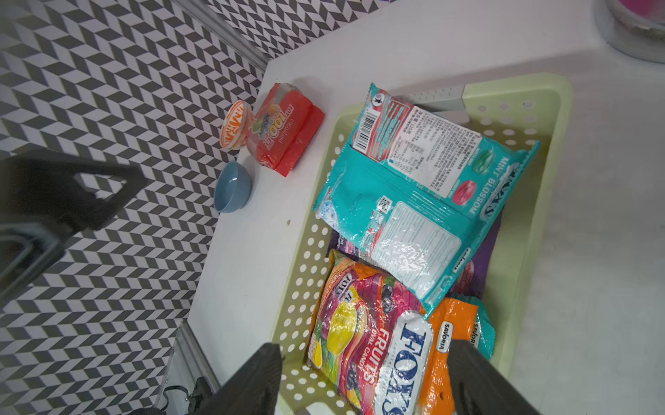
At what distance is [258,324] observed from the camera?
403 millimetres

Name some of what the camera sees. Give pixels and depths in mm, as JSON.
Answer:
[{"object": "red bag", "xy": [287, 133], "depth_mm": 411}]

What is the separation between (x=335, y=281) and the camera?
26.0 cm

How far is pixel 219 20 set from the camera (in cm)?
56.6

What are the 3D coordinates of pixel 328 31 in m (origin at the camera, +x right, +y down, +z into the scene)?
(-0.041, -0.362, 0.486)

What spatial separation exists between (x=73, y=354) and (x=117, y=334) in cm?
6.8

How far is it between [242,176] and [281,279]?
0.257 metres

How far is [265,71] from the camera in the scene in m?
0.653

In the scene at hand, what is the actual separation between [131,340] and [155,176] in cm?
37.5

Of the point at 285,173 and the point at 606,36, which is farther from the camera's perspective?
the point at 285,173

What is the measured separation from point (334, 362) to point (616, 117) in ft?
1.037

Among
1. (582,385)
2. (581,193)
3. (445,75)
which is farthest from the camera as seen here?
(445,75)

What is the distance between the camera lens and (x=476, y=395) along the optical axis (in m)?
0.068

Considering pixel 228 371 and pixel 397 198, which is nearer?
pixel 397 198

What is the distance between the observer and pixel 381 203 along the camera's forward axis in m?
0.217

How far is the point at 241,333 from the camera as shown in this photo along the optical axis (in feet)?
1.416

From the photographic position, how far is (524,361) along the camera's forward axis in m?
0.184

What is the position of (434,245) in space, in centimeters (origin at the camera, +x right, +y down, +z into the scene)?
(6.8, 2.1, 18.5)
